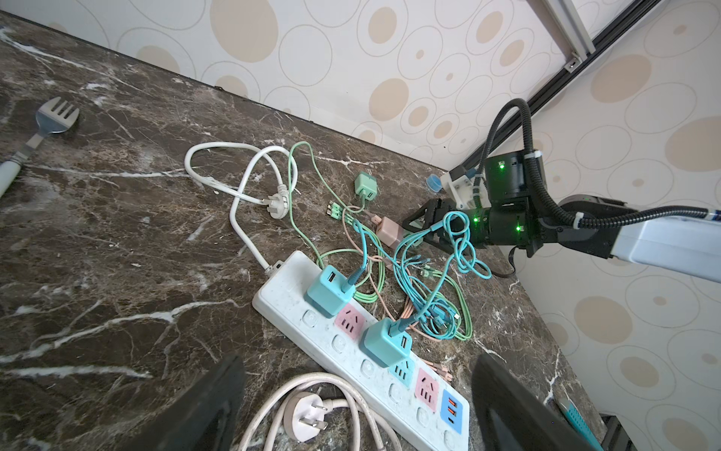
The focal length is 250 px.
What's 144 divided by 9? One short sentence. 144 divided by 9 is 16.
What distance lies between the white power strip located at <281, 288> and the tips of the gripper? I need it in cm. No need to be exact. 20
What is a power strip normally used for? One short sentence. It supplies mains power to several plugged-in devices from one wall outlet.
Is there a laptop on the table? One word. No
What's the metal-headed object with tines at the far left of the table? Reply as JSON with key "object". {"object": "fork"}
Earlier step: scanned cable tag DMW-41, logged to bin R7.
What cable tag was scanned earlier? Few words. Tag DMW-41
